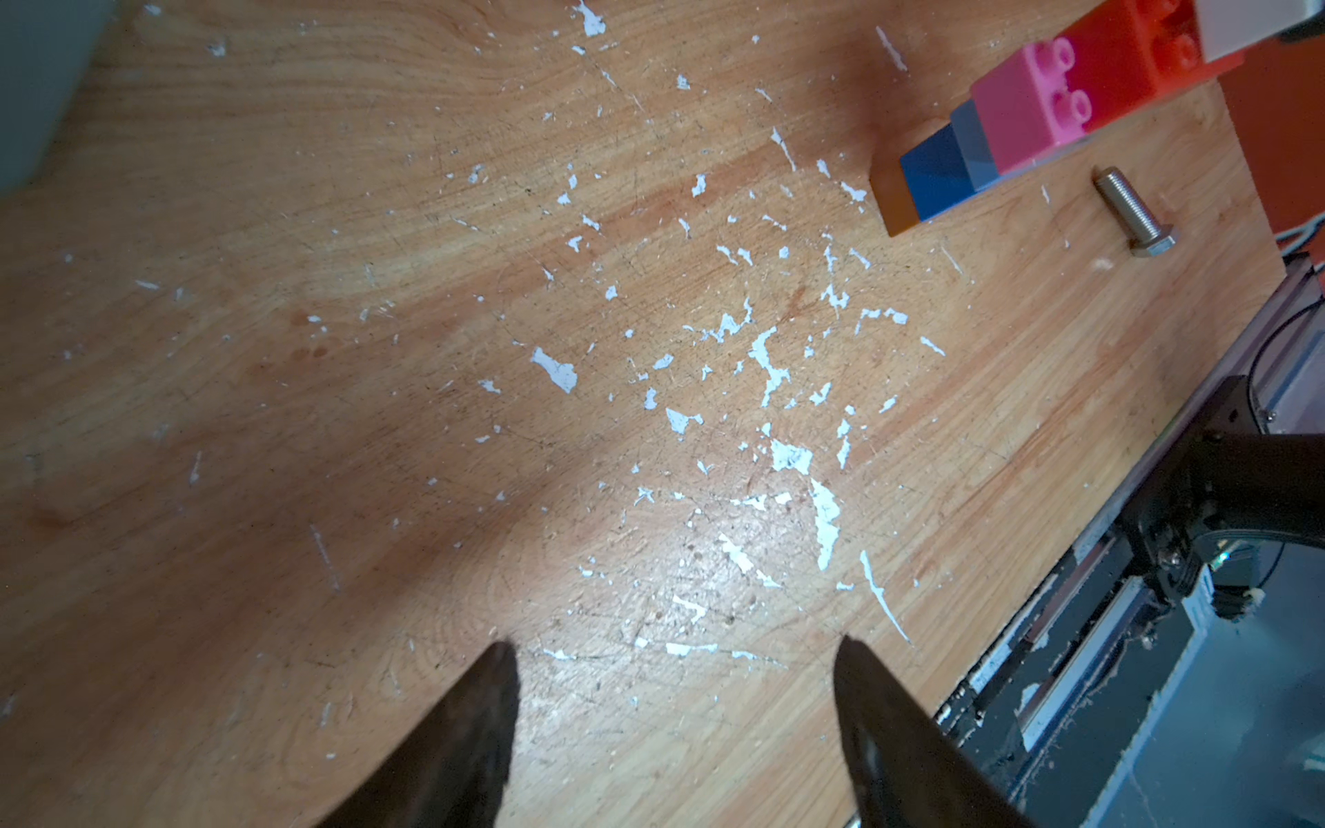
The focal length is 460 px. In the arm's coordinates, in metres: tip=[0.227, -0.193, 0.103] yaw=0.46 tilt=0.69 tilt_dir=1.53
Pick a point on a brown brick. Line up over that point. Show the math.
Brown brick: at (891, 205)
Going straight down, the gripper lands at: (584, 569)
Offset right in the image ≈ 0.155 m
Offset up in the image ≈ 0.162 m
Image right, in the arm's axes = (cos(yaw), sin(yaw)) = (cos(0.46), sin(0.46)) = (0.896, 0.444)
Image up, in the arm's axes = (-sin(yaw), cos(yaw)) = (-0.444, 0.896)
Move = offset right × image right + offset up × image up = 0.155 × (0.896, 0.444) + 0.162 × (-0.444, 0.896) = (0.067, 0.214) m
Goal = tip + move = (0.227, -0.193) + (0.067, 0.214) = (0.294, 0.021) m
Length of the move = √(0.067² + 0.214²) = 0.224 m
Lined up before moving (within 0.02 m)? 0.224 ≥ 0.02, so no
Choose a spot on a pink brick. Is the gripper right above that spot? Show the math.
Pink brick: at (1033, 108)
Going straight down, the gripper lands at: (584, 569)
Offset right in the image ≈ 0.126 m
Offset up in the image ≈ 0.146 m
Image right, in the arm's axes = (cos(yaw), sin(yaw)) = (cos(0.46), sin(0.46)) = (0.896, 0.444)
Image up, in the arm's axes = (-sin(yaw), cos(yaw)) = (-0.444, 0.896)
Move = offset right × image right + offset up × image up = 0.126 × (0.896, 0.444) + 0.146 × (-0.444, 0.896) = (0.048, 0.187) m
Goal = tip + move = (0.227, -0.193) + (0.048, 0.187) = (0.275, -0.006) m
Length of the move = √(0.048² + 0.187²) = 0.193 m
Lined up (within 0.02 m)? 0.193 ≥ 0.02, so no
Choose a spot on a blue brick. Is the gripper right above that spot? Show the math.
Blue brick: at (933, 170)
Going straight down, the gripper lands at: (584, 569)
Offset right in the image ≈ 0.151 m
Offset up in the image ≈ 0.163 m
Image right, in the arm's axes = (cos(yaw), sin(yaw)) = (cos(0.46), sin(0.46)) = (0.896, 0.444)
Image up, in the arm's axes = (-sin(yaw), cos(yaw)) = (-0.444, 0.896)
Move = offset right × image right + offset up × image up = 0.151 × (0.896, 0.444) + 0.163 × (-0.444, 0.896) = (0.063, 0.213) m
Goal = tip + move = (0.227, -0.193) + (0.063, 0.213) = (0.290, 0.020) m
Length of the move = √(0.063² + 0.213²) = 0.222 m
Lined up (within 0.02 m)? 0.222 ≥ 0.02, so no
